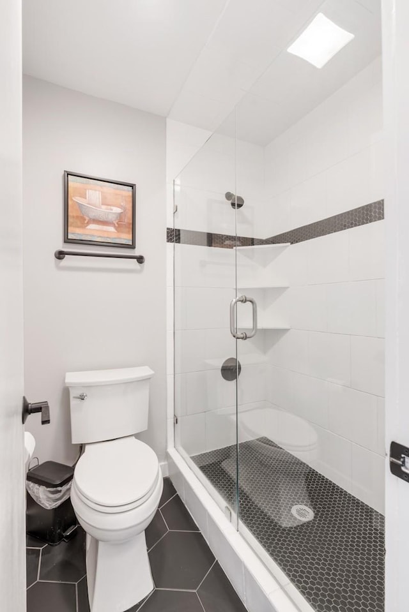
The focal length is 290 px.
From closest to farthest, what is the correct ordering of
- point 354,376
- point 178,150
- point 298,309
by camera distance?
point 354,376, point 298,309, point 178,150

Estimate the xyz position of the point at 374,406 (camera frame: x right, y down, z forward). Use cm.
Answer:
(77, 45, 129)

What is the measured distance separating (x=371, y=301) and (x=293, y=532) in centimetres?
107

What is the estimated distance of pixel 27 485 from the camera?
145 cm

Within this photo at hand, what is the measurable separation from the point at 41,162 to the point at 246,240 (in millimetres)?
1263

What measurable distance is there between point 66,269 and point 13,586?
1476 millimetres

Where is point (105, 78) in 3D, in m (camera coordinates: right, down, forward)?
(-0.58, -1.33, 1.67)

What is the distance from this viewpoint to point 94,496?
1.11 metres

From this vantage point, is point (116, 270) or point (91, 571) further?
point (116, 270)

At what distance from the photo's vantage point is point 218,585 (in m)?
1.19

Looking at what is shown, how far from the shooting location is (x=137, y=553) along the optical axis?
121 centimetres

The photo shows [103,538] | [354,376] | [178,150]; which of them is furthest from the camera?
[178,150]

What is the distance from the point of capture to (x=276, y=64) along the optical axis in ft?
4.77

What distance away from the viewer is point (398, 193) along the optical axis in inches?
19.9

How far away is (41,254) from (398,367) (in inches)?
69.3

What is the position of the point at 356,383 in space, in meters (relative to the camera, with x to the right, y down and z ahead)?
(0.73, 0.37, 1.37)

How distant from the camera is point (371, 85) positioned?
1.23 m

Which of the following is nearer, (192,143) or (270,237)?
(270,237)

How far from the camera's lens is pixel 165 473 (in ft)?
6.48

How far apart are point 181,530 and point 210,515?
25 cm

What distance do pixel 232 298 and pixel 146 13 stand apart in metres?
1.39

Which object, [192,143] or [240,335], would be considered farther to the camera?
[192,143]

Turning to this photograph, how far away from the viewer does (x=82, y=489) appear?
115cm
